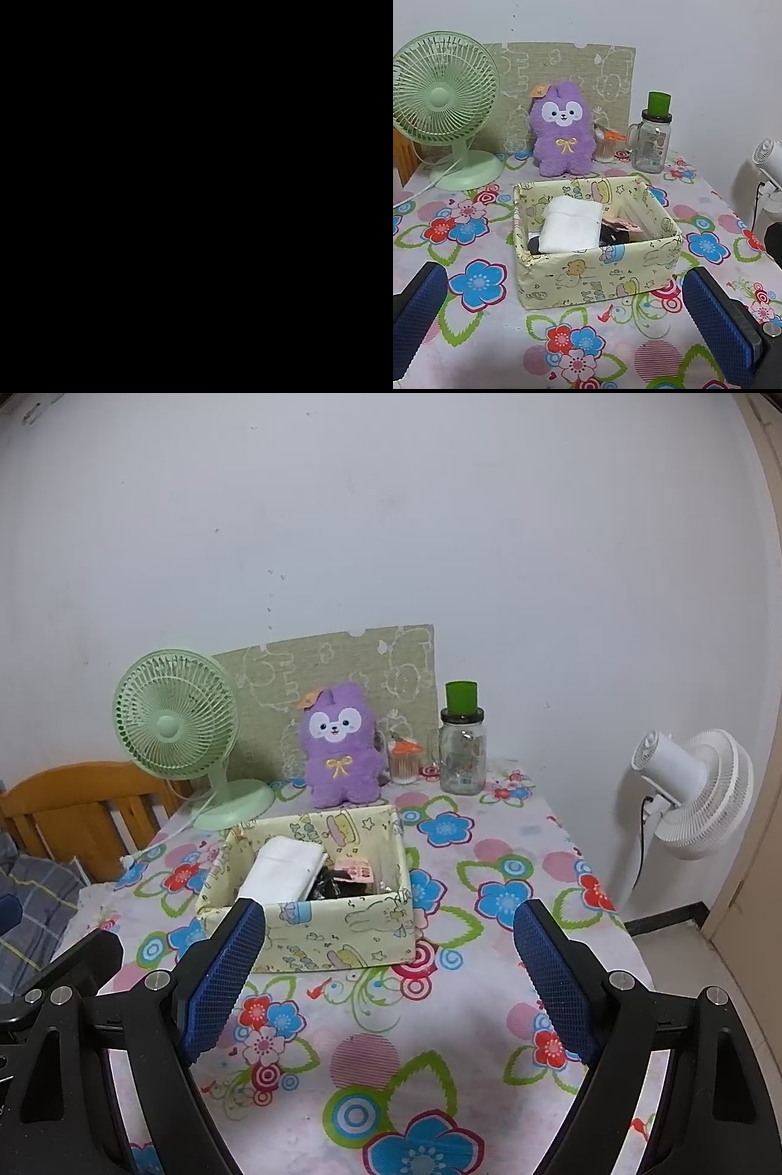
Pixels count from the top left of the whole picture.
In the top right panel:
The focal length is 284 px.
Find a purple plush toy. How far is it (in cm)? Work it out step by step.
Position in the image: (560, 134)
Endpoints: (533, 134), (591, 125)
Apparent span = sqrt((591 - 533)^2 + (134 - 125)^2) = 59 px
Real span ≈ 13.2 cm
Depth = focal length * real span / apparent span = 284 * 13.2 / 59 = 63.5 cm
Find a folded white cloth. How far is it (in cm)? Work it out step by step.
Position in the image: (571, 227)
Endpoints: (543, 223), (600, 229)
Apparent span = sqrt((600 - 543)^2 + (229 - 223)^2) = 57 px
Real span ≈ 6.9 cm
Depth = focal length * real span / apparent span = 284 * 6.9 / 57 = 34.4 cm
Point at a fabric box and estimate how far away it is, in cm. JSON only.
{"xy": [597, 267], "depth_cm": 30.0}
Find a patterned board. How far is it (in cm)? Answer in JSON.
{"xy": [605, 77], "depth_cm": 66.9}
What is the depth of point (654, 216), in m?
0.373
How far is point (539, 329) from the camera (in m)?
0.305
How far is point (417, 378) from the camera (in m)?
0.227
